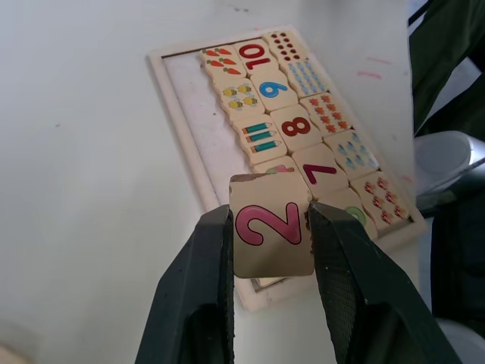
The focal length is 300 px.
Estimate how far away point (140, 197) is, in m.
0.183
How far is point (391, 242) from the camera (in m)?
0.185
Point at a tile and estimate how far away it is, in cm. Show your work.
Position in the image: (323, 177)
Opposite edges: (308, 148), (333, 192)
Size in the image = sqrt((333 - 308)**2 + (192 - 148)**2) = 51 px
True size ~ 3.5 cm
Depth = focal length * true size / size in the image = 300 * 3.5 / 51 = 20.6 cm
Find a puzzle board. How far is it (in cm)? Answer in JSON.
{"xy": [209, 139], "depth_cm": 20.4}
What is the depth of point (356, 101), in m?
0.236
